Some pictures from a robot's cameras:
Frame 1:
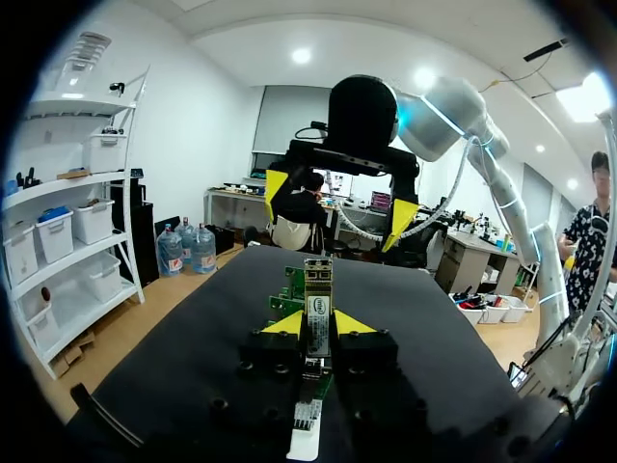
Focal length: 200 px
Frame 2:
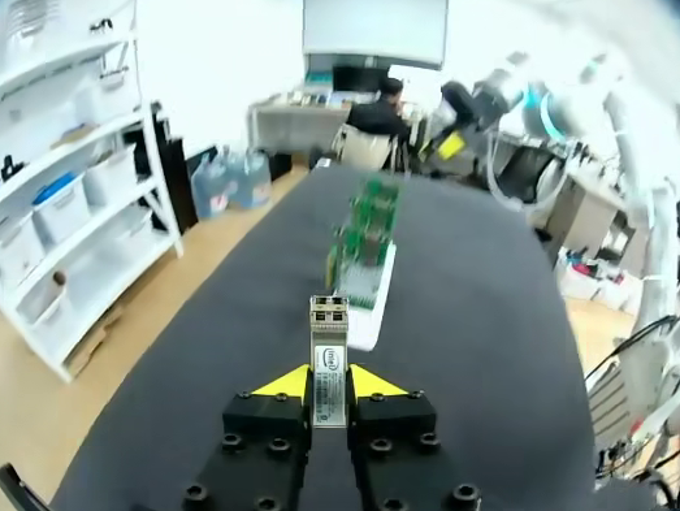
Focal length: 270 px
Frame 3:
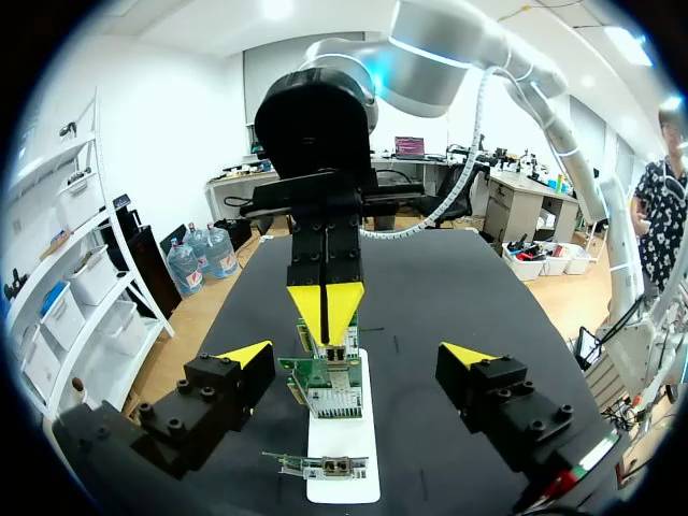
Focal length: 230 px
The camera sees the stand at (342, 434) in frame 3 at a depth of 0.214 metres.
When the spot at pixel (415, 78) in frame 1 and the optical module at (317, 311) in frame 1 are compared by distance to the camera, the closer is the optical module at (317, 311) in frame 1.
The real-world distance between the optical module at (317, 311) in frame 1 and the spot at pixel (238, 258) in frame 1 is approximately 0.547 metres.
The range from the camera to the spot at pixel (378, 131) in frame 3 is 2.529 metres.
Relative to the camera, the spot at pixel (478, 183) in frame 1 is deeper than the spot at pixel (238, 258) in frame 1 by 1.864 metres.
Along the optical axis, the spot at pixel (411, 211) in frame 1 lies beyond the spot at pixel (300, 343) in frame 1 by 0.061 metres.
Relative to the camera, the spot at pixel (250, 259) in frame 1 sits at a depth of 0.613 metres.
